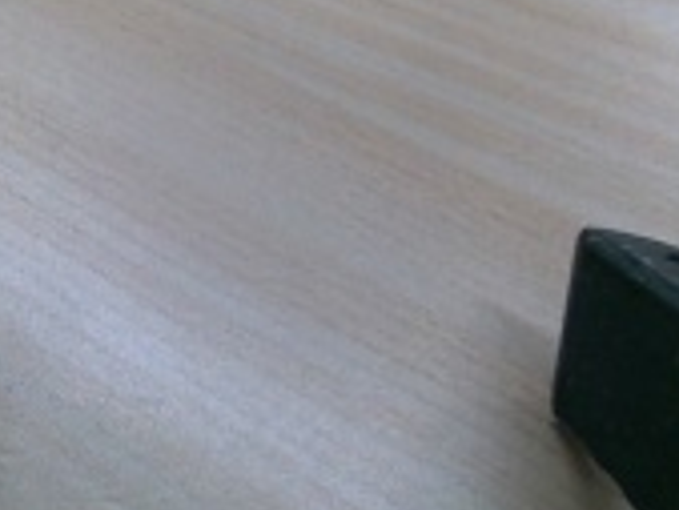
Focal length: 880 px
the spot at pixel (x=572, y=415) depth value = 10.6 cm
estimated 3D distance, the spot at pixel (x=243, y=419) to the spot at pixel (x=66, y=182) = 4.1 cm
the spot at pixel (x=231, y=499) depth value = 9.9 cm
